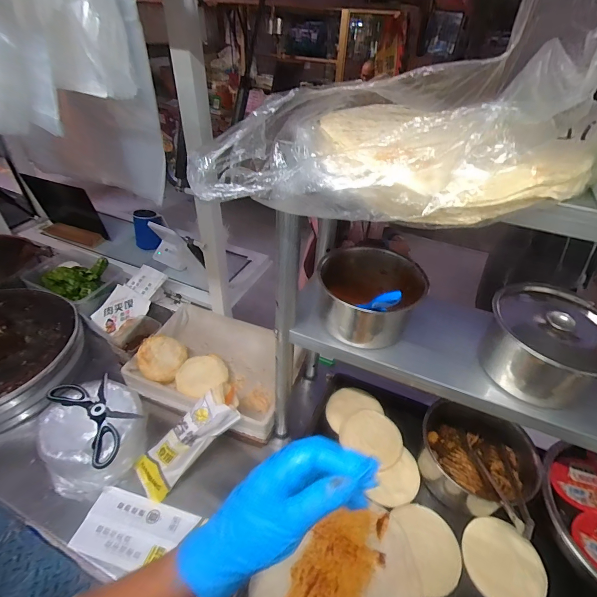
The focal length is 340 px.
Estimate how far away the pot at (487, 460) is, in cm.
63.7
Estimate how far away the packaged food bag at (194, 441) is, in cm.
64.6
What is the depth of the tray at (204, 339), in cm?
82.3
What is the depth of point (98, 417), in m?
0.616
